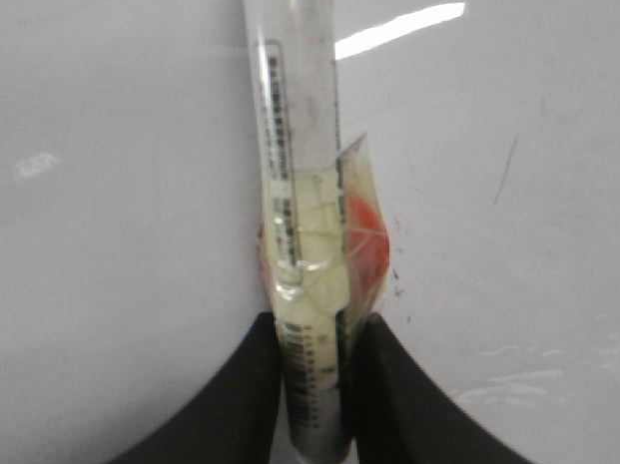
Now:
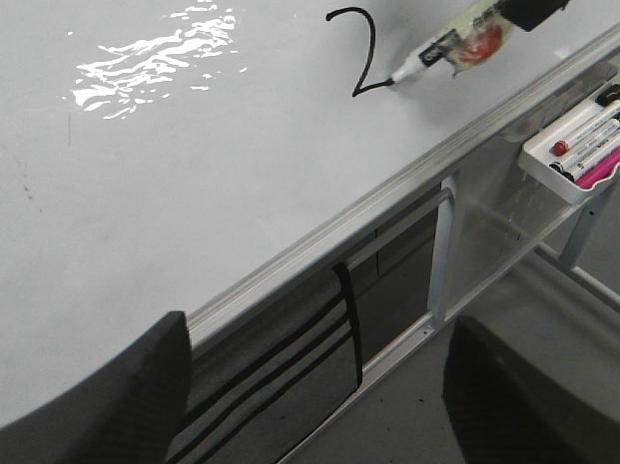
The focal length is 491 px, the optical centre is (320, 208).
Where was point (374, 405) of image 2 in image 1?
out of view
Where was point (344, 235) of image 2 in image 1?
out of view
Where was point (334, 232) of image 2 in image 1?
out of view
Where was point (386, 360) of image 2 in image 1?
out of view
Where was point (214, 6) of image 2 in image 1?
out of view
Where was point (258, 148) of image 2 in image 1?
out of view
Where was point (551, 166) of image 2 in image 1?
out of view
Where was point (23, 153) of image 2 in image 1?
[413, 207]
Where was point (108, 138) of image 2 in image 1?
[575, 199]
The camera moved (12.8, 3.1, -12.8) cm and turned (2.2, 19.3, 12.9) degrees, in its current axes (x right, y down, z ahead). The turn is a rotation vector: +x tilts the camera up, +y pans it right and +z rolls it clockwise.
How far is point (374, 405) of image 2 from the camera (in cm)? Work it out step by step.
Match in image 1: out of view, so can't triangulate
Estimated depth ≈ 105.4 cm
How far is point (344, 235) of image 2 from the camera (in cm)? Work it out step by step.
Match in image 1: out of view, so can't triangulate
Estimated depth ≈ 33.4 cm
